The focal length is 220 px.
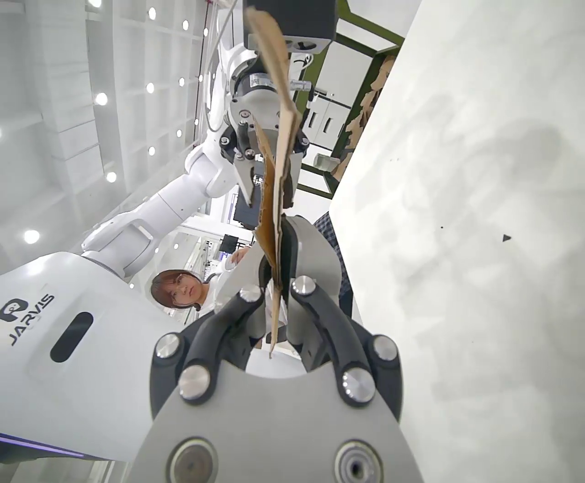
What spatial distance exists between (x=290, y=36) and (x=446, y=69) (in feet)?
1.073

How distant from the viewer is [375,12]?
1855 millimetres

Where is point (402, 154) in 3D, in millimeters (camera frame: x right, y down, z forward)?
(216, -146, 392)

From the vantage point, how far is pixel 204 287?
1031 mm

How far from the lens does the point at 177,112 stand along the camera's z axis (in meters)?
5.532

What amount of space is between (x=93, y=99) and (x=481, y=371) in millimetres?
5521

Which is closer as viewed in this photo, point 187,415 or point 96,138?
point 187,415

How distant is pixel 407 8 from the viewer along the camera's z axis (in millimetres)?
1368

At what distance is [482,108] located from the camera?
0.245 meters

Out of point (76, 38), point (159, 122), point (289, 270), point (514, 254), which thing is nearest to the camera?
point (289, 270)

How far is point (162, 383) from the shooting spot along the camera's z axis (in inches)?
2.33

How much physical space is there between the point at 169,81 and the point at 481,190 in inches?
257.53

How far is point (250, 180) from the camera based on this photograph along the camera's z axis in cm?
20.4

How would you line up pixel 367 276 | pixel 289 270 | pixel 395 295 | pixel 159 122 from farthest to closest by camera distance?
pixel 159 122 → pixel 367 276 → pixel 395 295 → pixel 289 270

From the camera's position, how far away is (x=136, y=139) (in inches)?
180.12

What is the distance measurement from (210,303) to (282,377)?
64.3cm

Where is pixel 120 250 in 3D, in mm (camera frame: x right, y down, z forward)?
(-351, 36, 457)

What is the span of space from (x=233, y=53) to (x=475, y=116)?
1.005 feet

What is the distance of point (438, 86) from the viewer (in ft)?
1.074

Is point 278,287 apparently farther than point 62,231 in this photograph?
No

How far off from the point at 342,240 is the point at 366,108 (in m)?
0.708

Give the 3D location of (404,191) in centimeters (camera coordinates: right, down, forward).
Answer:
(20.5, -7.2, 36.7)

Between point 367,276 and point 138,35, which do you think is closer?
point 367,276
